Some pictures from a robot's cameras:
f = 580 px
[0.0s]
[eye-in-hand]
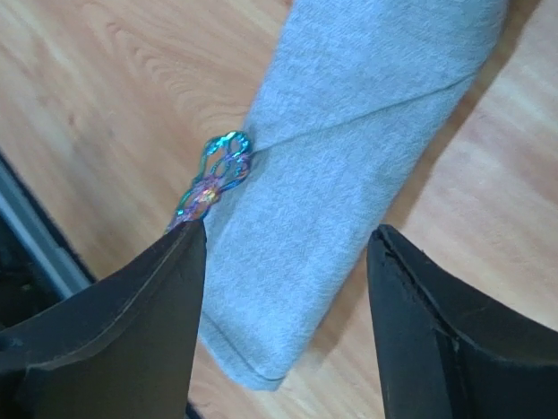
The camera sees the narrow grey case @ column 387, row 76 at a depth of 9.0 in.
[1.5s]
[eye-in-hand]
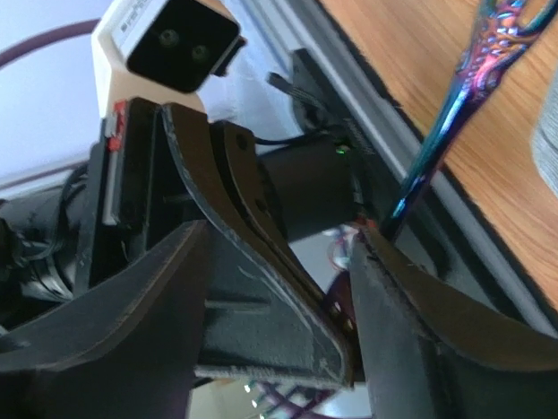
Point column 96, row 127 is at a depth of 27.2 in.
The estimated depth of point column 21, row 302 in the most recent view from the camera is 10.7 in.
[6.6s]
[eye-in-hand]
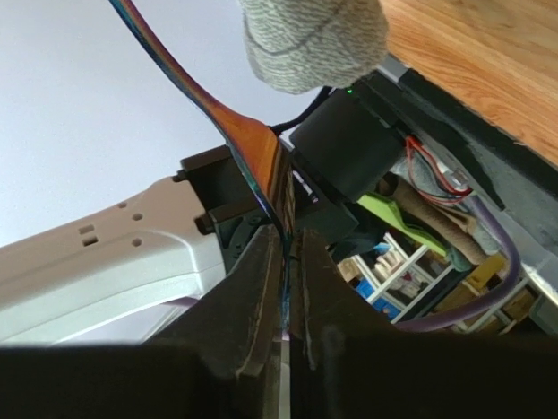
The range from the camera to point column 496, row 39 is 4.9 in.
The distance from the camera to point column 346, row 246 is 15.2 in.
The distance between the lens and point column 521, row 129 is 6.9 in.
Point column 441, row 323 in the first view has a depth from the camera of 3.3 in.
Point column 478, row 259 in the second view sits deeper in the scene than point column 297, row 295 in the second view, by 4.2 in.
